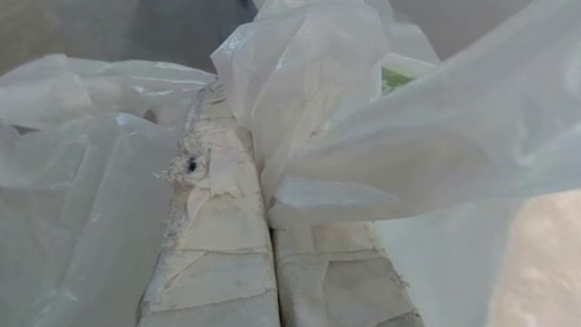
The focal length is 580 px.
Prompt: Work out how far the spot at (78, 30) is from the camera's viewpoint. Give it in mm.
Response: 1244 mm

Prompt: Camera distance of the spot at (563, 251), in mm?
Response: 920 mm

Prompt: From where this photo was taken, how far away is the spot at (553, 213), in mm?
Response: 964 mm

